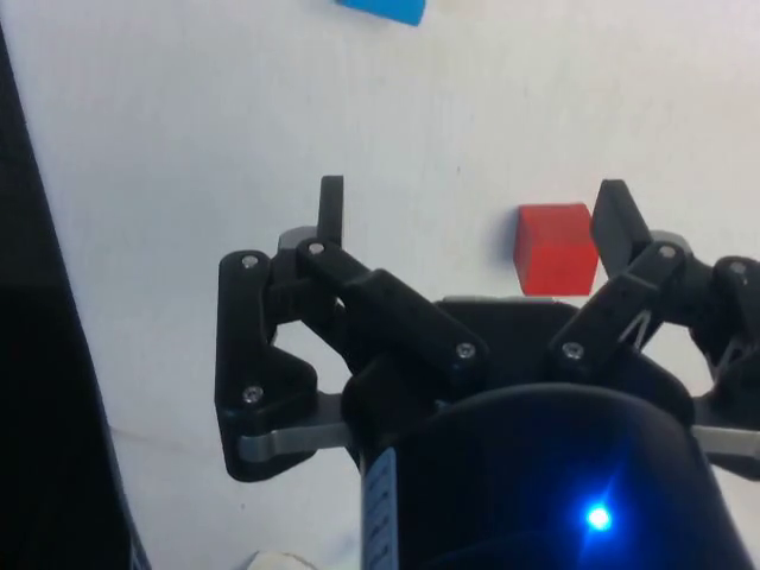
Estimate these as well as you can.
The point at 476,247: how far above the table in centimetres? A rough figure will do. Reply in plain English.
It's 0 cm up.
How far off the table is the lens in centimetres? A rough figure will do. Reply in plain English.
It's 45 cm up.
